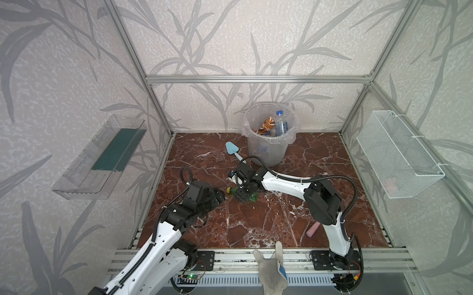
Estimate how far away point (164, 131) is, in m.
1.24
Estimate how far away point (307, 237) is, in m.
0.81
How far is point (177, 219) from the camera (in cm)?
51.7
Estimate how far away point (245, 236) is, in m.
0.82
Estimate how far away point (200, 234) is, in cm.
82.6
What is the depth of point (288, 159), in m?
1.10
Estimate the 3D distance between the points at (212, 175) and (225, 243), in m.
0.36
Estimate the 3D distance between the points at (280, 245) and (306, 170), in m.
0.44
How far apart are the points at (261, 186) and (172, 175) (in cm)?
60.1
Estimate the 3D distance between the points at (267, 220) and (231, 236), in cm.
18.2
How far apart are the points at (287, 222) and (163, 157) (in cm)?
84.5
